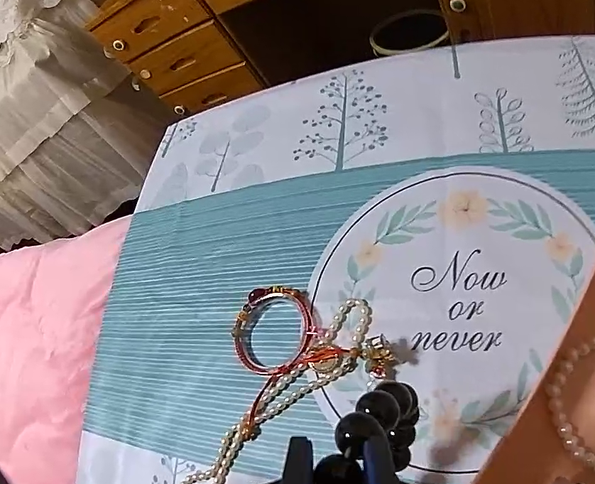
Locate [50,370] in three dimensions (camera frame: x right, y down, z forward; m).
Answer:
(-0.426, 0.193, 0.631)

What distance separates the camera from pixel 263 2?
1.07 m

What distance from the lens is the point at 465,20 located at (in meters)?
0.81

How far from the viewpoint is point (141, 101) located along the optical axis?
126.6 cm

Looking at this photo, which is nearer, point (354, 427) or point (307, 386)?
point (354, 427)

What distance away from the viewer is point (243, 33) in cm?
103.7

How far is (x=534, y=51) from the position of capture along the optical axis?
31.5cm

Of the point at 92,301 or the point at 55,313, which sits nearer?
the point at 92,301

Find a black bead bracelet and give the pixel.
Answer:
(351, 433)

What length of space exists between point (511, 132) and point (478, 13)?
690 mm

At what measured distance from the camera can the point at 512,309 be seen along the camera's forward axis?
0.736ft

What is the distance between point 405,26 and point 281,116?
0.94 meters

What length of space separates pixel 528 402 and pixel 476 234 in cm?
12.6

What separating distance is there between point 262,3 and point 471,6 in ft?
1.80

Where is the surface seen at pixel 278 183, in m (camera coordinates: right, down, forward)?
(-0.016, -0.050, 0.365)

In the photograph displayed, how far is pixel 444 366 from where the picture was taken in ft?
0.75

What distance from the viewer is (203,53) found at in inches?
41.63

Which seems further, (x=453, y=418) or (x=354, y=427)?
(x=453, y=418)
